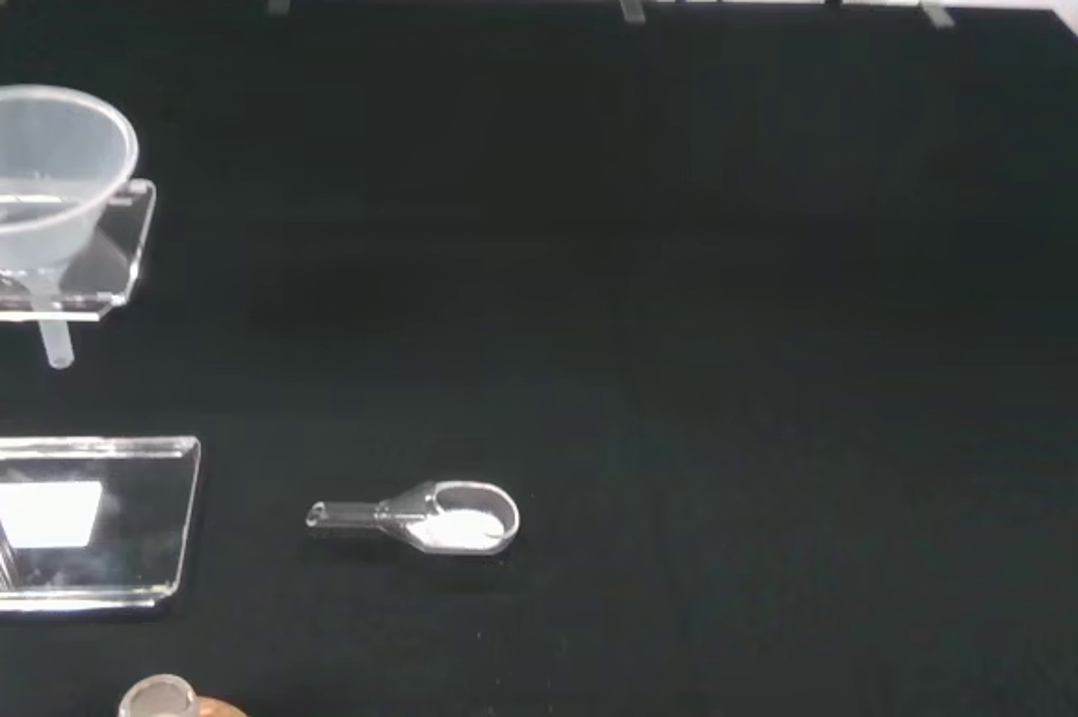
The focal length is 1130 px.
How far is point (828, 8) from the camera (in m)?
1.05
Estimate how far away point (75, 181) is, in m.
0.46
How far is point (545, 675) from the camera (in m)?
0.53
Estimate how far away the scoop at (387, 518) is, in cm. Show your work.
Real size ≈ 10.8 cm
Opposite edges: (307, 518), (519, 518)
Size in pixels = 519 − 307 = 212 px
Distance = focal length × real size ÷ size in pixels = 1130 × 10.8 ÷ 212 = 57.6 cm
